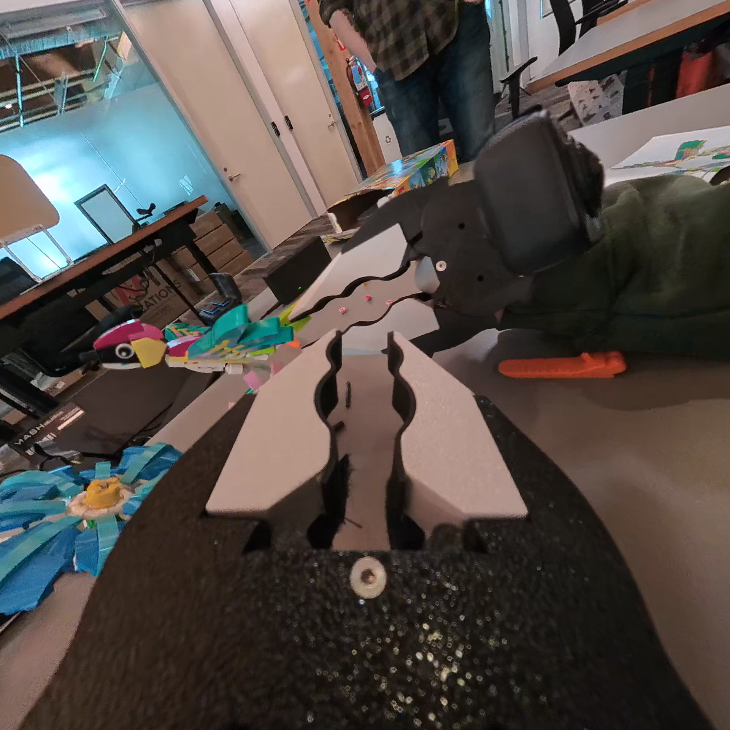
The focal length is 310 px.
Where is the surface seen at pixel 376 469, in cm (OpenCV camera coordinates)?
(0.8, 7.4, 21.6)

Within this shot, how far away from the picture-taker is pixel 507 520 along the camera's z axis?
6.2 cm

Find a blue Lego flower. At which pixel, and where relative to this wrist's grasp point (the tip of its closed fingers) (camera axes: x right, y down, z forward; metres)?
[59,513], offset (-0.170, 0.098, 0.019)

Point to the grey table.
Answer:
[592,493]

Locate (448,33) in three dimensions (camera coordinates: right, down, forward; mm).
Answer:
(279, -1105, 1020)

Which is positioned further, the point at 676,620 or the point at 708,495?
the point at 708,495

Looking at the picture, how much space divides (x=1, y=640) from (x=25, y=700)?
0.255ft

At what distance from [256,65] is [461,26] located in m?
3.800

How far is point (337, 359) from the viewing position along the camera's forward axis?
12.8cm

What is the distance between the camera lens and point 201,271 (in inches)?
140.92

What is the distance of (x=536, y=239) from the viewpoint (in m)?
0.090

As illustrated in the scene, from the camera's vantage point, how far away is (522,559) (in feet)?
0.183

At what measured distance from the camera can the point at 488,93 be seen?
1171 mm

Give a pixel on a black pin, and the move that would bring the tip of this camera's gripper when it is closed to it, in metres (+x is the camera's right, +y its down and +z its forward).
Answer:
[348, 395], offset (-0.016, 0.043, 0.130)

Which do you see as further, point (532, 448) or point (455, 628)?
point (532, 448)

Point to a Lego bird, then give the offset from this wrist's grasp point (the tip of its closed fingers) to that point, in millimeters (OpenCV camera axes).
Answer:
[189,343], offset (-108, 2, 36)

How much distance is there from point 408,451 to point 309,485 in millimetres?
25

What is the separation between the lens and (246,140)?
12.132 feet

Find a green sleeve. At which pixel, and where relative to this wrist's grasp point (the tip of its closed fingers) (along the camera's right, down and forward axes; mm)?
[651,269], offset (158, -38, 17)

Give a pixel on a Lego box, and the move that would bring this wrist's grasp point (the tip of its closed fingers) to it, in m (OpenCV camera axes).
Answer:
[414, 173], offset (0.095, -0.352, 0.435)

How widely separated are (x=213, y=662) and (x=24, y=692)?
30.7cm

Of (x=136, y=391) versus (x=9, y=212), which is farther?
(x=9, y=212)

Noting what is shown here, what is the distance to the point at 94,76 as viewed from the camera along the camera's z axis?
9.338ft
